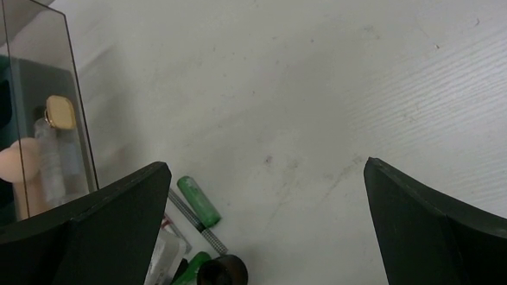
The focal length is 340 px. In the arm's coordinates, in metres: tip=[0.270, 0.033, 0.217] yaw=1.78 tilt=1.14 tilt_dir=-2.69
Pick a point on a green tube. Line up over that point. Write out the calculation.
Green tube: pixel (186, 185)
Going straight down, the gripper lands at: (372, 181)
Offset right in the image ≈ -0.210 m
Offset up in the image ≈ 0.002 m
Image right, in the arm's axes = (cos(yaw), sin(yaw)) = (cos(1.78), sin(1.78)) = (-0.208, 0.978)
Image up, in the arm's axes = (-sin(yaw), cos(yaw)) = (-0.978, -0.208)
Move = offset right × image right + offset up × image up = -0.210 × (-0.208, 0.978) + 0.002 × (-0.978, -0.208) = (0.042, -0.206) m
Target = tip + move = (0.270, 0.033) + (0.042, -0.206) = (0.312, -0.173) m
Length of the move = √(0.042² + (-0.206)²) = 0.210 m
Lined up before the move (within 0.02 m)? 0.210 ≥ 0.02, so no
